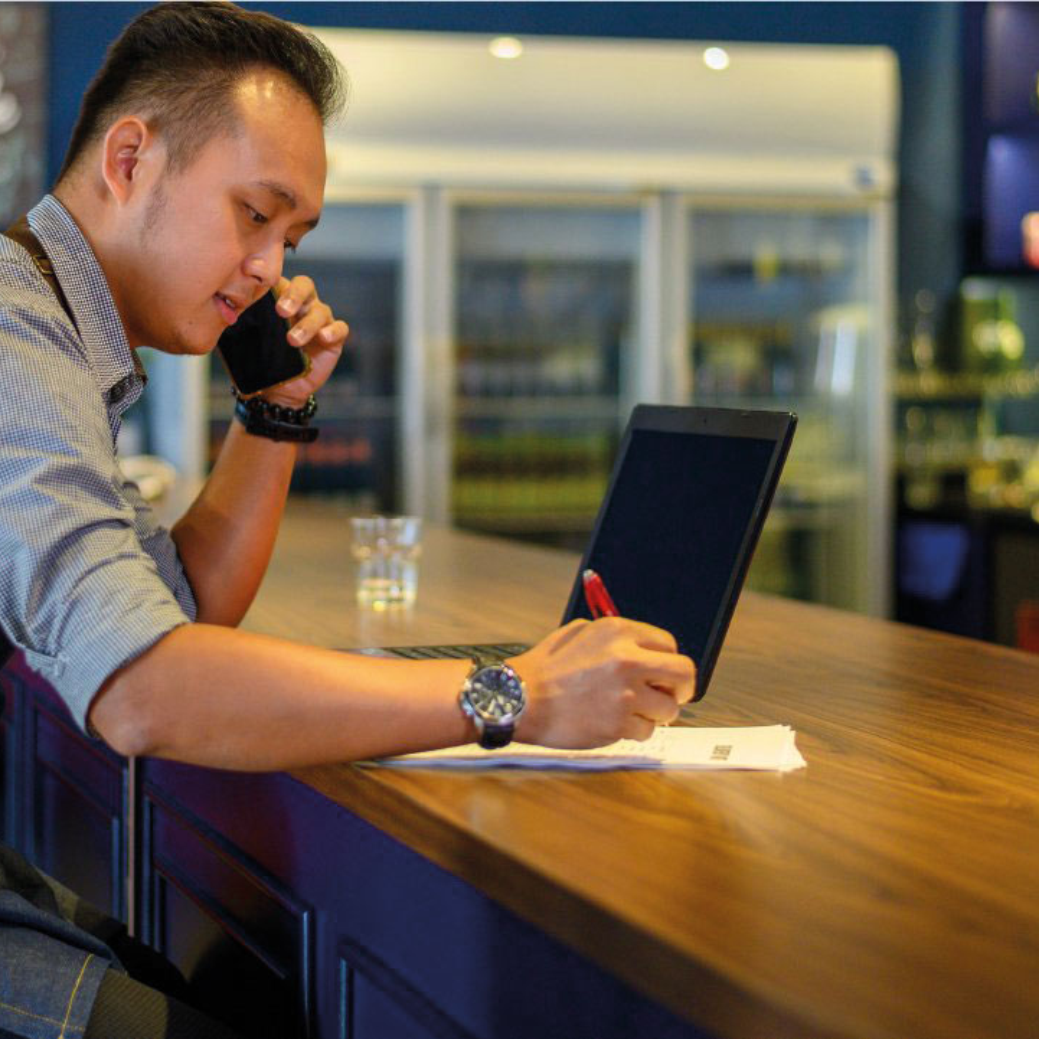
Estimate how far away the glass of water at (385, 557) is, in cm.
227.3
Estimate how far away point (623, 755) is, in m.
1.259
